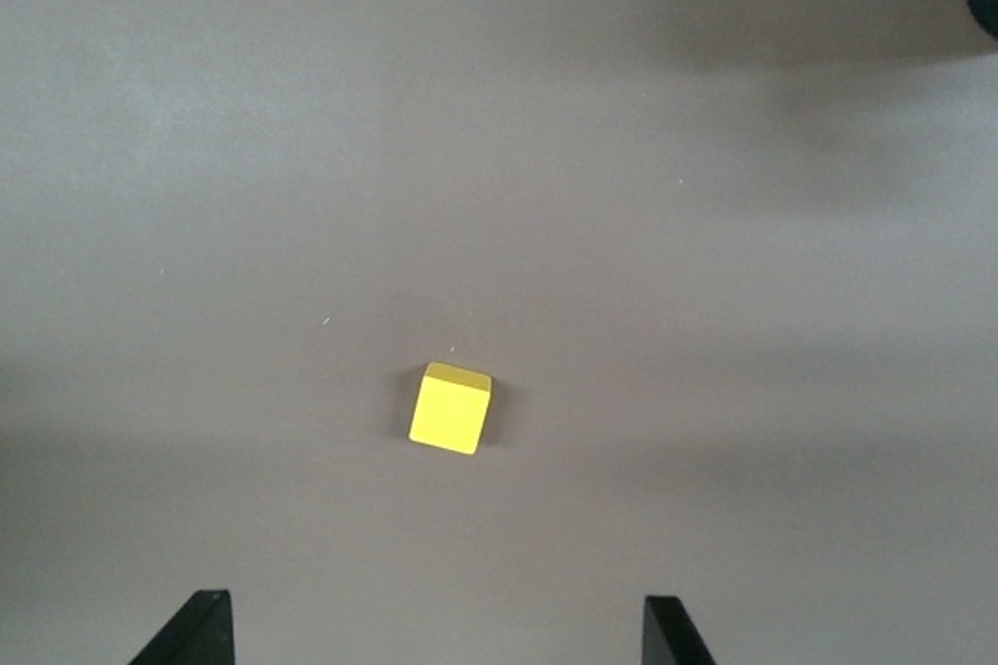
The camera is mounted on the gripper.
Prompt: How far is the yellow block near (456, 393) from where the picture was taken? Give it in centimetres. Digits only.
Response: 50.3

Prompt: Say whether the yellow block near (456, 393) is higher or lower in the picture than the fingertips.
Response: higher

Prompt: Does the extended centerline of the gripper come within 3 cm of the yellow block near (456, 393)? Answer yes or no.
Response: yes

